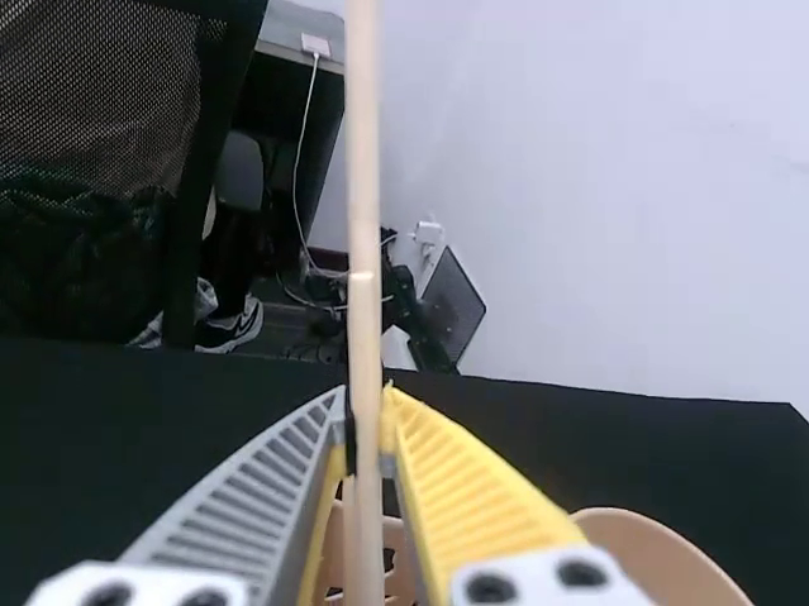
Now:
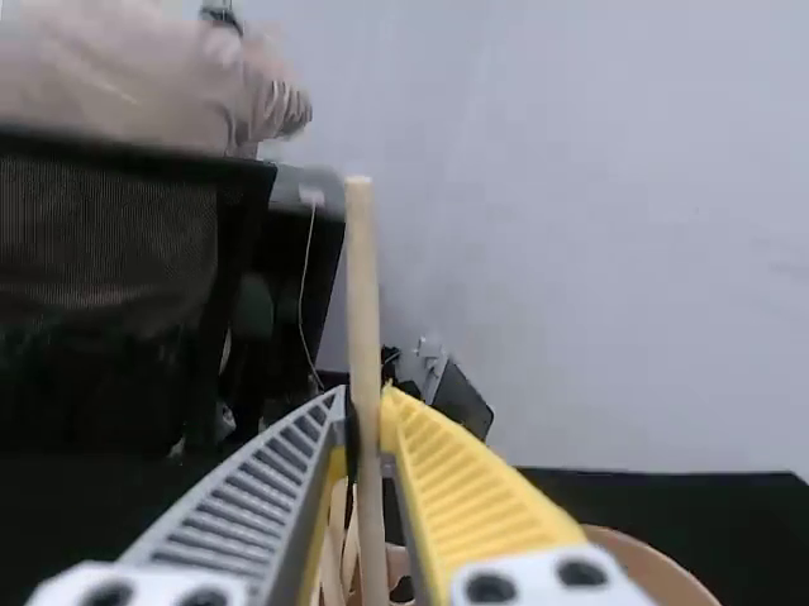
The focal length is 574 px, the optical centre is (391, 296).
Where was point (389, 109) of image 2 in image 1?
out of view
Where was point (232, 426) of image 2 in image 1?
[214, 305]
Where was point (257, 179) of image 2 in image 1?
[245, 10]
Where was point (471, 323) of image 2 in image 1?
[475, 211]
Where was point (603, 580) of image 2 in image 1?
on the gripper
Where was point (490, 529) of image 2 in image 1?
on the gripper
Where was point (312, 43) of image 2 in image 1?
out of view
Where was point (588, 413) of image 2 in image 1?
[584, 316]
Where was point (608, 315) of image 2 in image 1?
[625, 218]
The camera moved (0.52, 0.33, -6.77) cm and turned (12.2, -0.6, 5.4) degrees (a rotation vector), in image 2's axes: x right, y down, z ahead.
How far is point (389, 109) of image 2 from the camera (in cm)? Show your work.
Same point in image 1: out of view, so can't triangulate
Depth by eye ≈ 163.1 cm
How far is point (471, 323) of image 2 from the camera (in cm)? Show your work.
Same point in image 1: (475, 211)
Lens distortion: small
With the camera's turn undone = (475, 211) rotated by (-12.2, 0.6, -5.4) degrees = (478, 326)
Shift in x = 478 - 471 = 7 px, too small to triangulate
Depth by eye ≈ 150.3 cm
